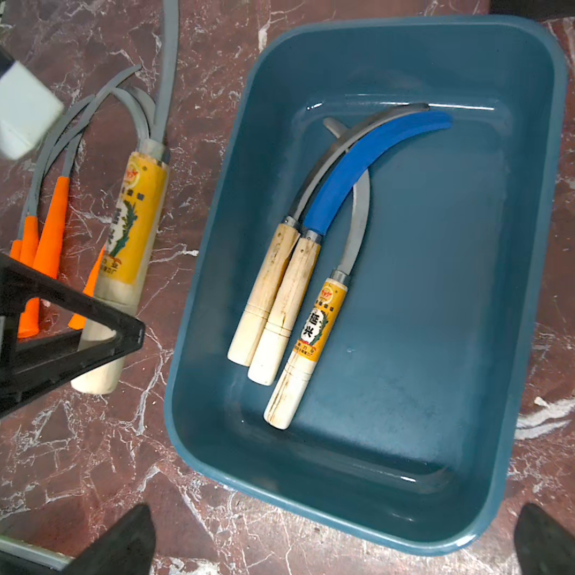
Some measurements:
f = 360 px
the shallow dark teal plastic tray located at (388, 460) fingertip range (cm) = 21.6
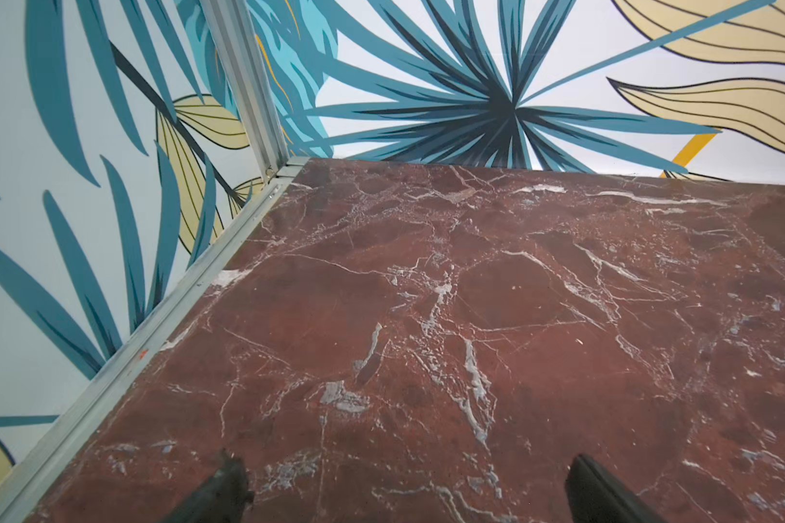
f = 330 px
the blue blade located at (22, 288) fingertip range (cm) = 29.1
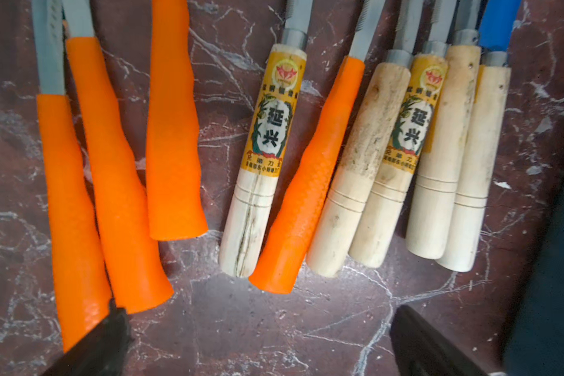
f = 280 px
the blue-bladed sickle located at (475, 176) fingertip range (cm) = 16.9
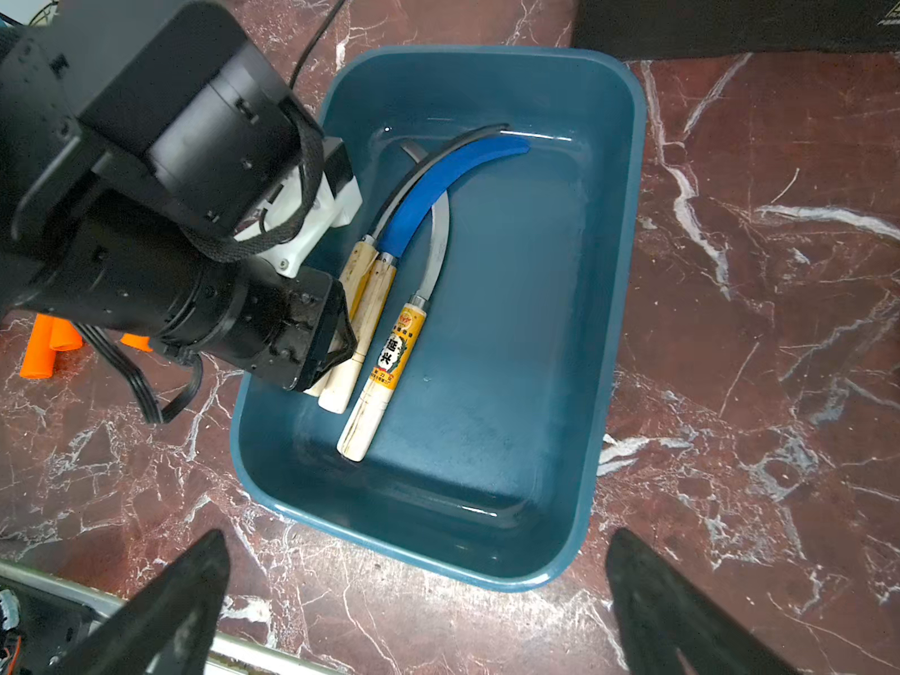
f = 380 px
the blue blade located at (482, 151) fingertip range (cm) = 33.4
